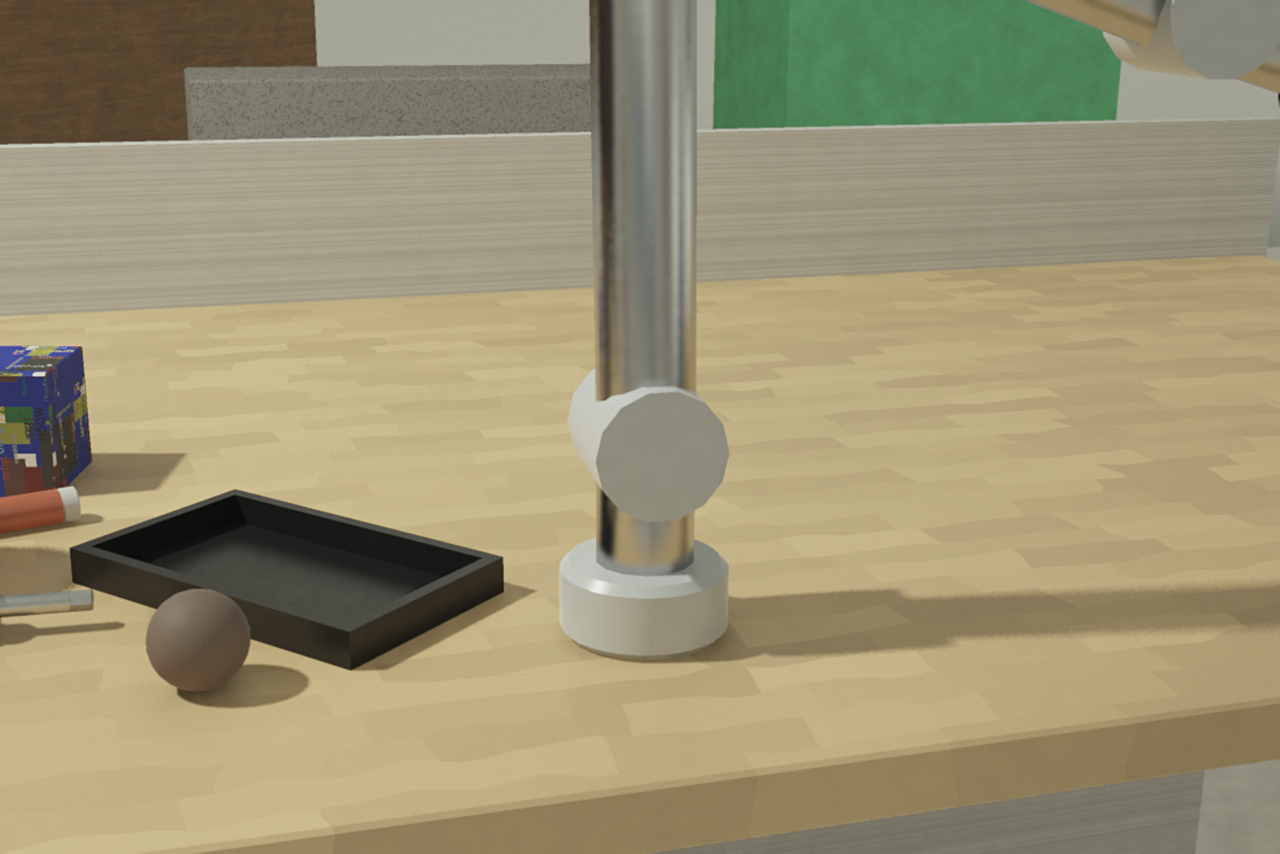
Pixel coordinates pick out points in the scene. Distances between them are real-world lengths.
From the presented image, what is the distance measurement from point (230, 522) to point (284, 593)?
10.9cm

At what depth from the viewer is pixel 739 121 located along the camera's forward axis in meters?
3.82

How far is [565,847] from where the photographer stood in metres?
0.62

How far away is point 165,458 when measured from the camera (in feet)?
3.30

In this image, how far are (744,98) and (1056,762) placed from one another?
3233 millimetres

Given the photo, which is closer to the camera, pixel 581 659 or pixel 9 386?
pixel 581 659

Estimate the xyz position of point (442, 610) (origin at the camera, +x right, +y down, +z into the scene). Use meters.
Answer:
(-0.092, 0.085, 0.765)

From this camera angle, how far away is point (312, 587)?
0.80m

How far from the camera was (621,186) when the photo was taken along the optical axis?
685mm

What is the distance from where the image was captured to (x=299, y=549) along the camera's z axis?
85.0 centimetres

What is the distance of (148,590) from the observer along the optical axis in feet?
2.56

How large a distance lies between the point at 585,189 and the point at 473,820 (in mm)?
955

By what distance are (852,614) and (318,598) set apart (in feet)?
0.83

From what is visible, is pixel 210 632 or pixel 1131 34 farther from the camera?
pixel 1131 34

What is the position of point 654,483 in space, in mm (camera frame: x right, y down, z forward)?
(6, 24, 711)

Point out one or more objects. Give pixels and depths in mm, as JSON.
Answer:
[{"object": "ball", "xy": [198, 640], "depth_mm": 674}]

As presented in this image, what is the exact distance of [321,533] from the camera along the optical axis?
0.85 m

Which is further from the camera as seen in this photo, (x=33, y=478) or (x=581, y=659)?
(x=33, y=478)
